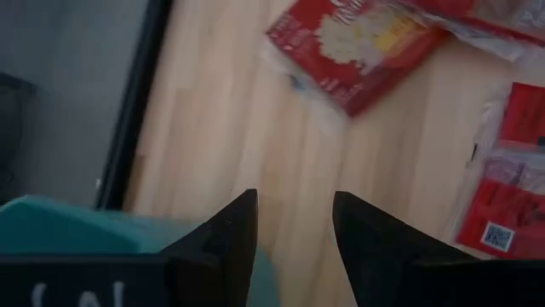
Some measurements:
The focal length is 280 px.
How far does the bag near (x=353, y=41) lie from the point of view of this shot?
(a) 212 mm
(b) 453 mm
(a) 212 mm
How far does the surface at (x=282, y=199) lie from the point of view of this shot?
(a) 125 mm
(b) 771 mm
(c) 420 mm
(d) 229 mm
(d) 229 mm
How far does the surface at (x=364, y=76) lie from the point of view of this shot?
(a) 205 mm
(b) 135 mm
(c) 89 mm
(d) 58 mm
(a) 205 mm
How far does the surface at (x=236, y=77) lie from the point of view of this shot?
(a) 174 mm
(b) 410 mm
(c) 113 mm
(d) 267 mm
(d) 267 mm
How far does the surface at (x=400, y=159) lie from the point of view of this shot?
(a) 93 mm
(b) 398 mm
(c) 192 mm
(c) 192 mm
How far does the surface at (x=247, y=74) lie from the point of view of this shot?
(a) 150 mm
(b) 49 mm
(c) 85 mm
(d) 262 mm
(d) 262 mm
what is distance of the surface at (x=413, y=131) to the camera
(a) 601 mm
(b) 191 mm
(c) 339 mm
(b) 191 mm
